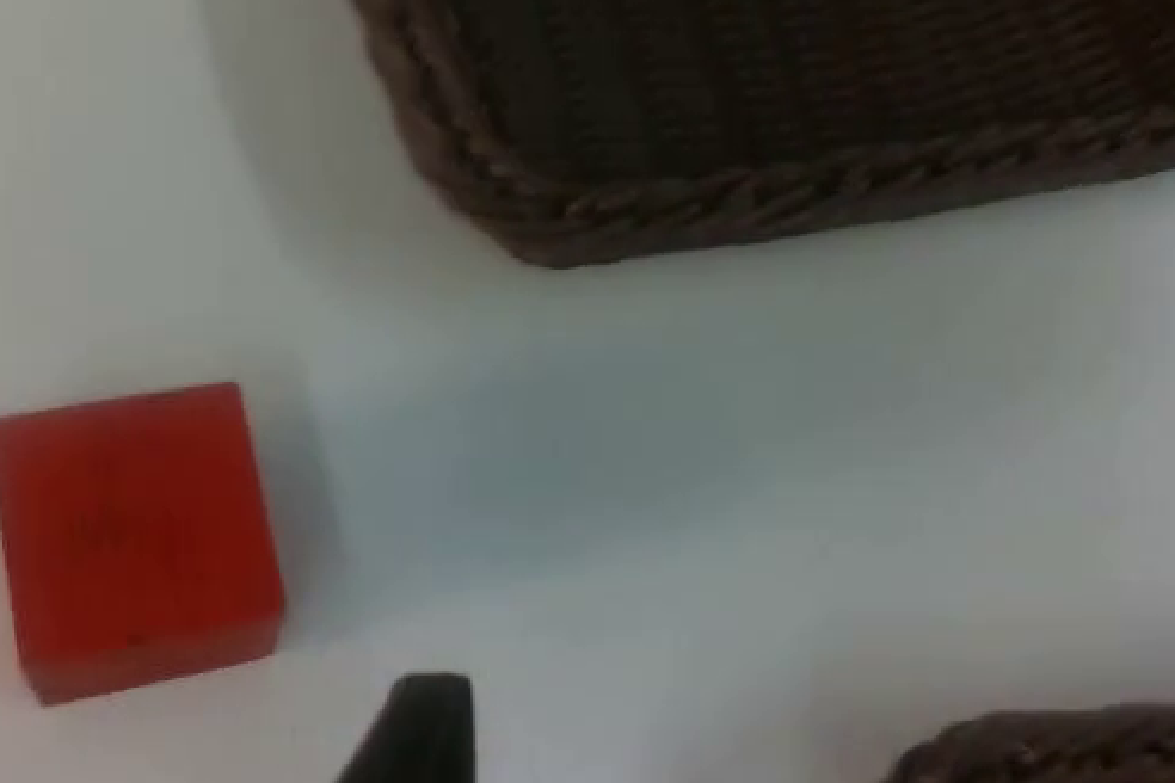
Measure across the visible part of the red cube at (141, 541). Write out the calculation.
Physical size ≈ 4.9 cm
Endpoints: (4, 564), (271, 521)
Size in pixels = √((271 − 4)² + (564 − 521)²) = 270 px
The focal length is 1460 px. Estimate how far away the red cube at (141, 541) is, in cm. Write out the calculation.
Distance = focal length × physical size ÷ size in pixels = 1460 × 4.9 ÷ 270 = 26.5 cm
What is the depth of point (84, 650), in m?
0.270
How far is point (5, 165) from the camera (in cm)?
35.8
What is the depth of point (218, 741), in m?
0.315
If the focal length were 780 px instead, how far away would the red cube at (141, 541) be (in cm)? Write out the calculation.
Distance = focal length × physical size ÷ size in pixels = 780 × 4.9 ÷ 270 = 14.2 cm
